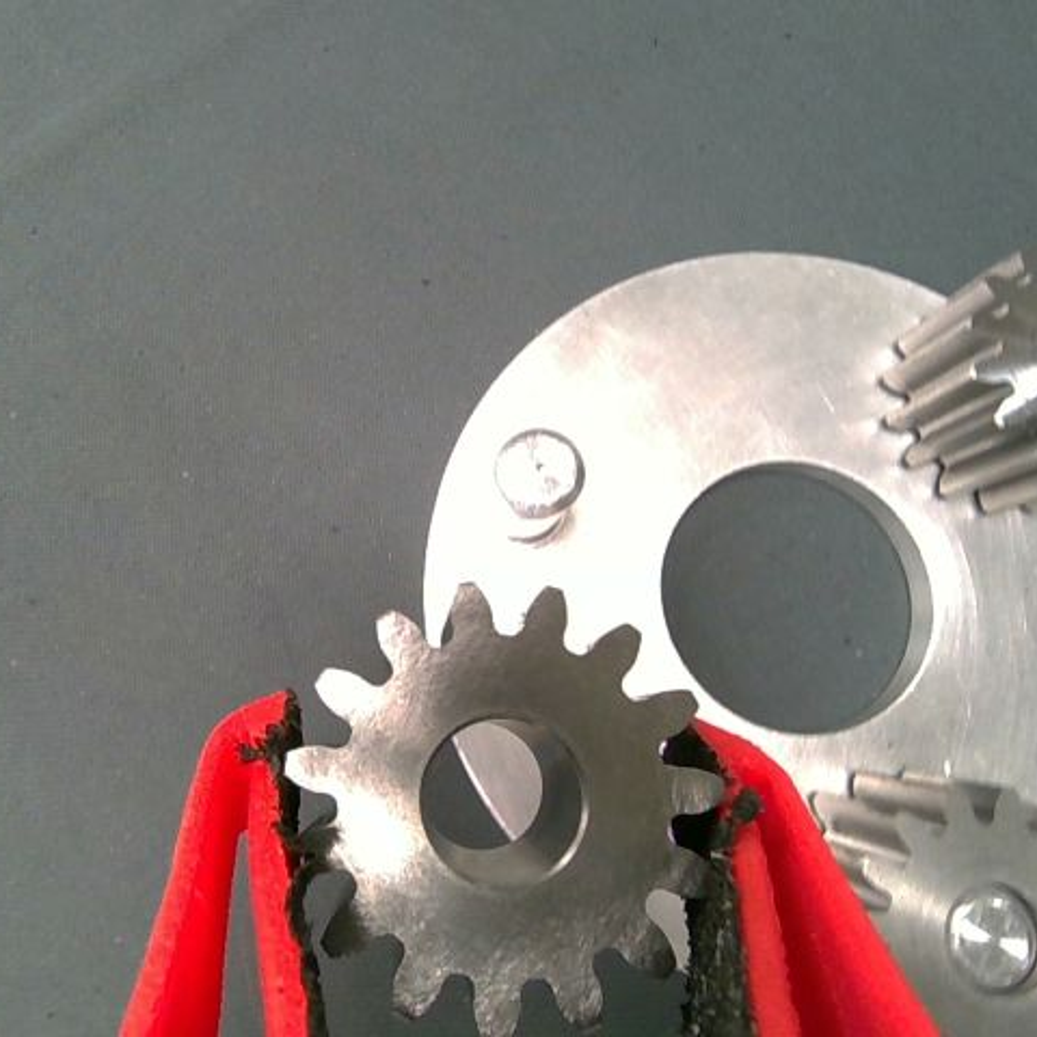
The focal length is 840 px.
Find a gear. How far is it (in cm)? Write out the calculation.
Pixel: (519, 912)
Opposite edges: (460, 587), (553, 991)
Span in the image = √((553 - 460)² + (991 - 587)²) = 415 px
Real span ≈ 3.6 cm
Distance = focal length × real span / span in the image = 840 × 3.6 / 415 = 7.3 cm
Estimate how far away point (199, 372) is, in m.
0.16
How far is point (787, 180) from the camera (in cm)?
17.1
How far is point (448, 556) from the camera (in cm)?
15.0
